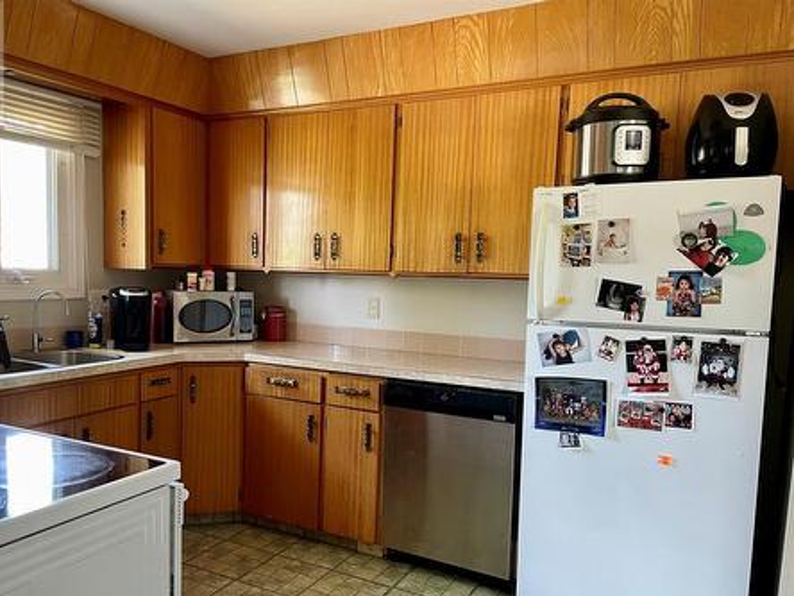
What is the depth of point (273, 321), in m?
3.760
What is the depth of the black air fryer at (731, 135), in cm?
214.5
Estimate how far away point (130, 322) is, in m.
3.287
